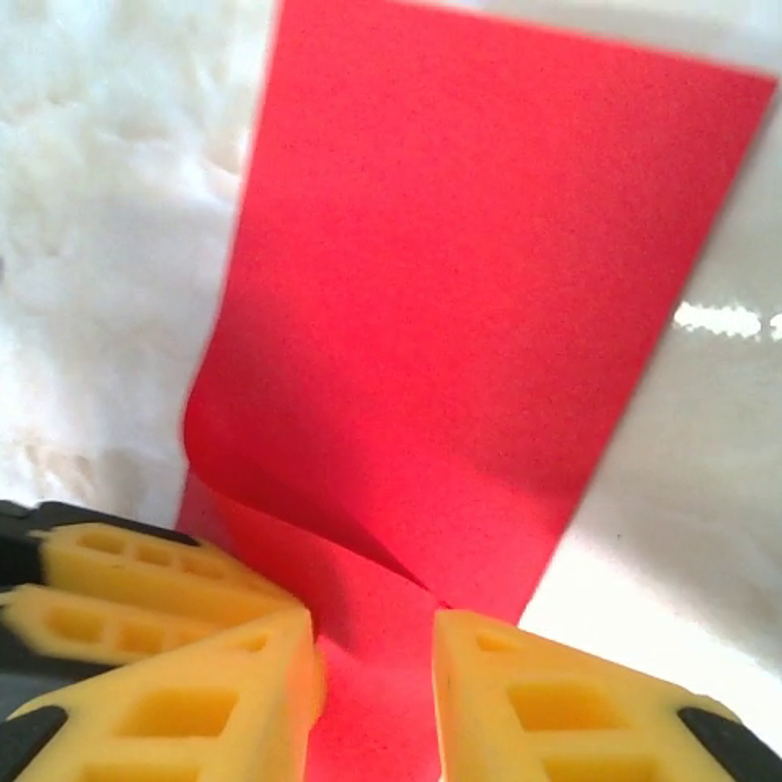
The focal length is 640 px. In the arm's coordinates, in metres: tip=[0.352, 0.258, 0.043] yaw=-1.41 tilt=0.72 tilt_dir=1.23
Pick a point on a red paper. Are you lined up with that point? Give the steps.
Red paper: pixel (484, 202)
Where the gripper would land if lowered straight down: (482, 568)
Gap right in the picture ~ 0.001 m
Gap up in the picture ~ 0.066 m
Picture right, in the arm's axes = (cos(yaw), sin(yaw)) = (cos(-1.41), sin(-1.41)) = (0.160, -0.987)
Picture up, in the arm's axes = (-sin(yaw), cos(yaw)) = (0.987, 0.160)
Move = gap right * picture right + gap up * picture up = 0.001 * (0.160, -0.987) + 0.066 * (0.987, 0.160) = (0.065, 0.010) m
New position = tip + move = (0.352, 0.258) + (0.065, 0.010) = (0.417, 0.268) m
Distance to move = sqrt(0.065**2 + 0.010**2) = 0.066 m
Lined up (within 0.02 m)? 0.066 >= 0.02, so no
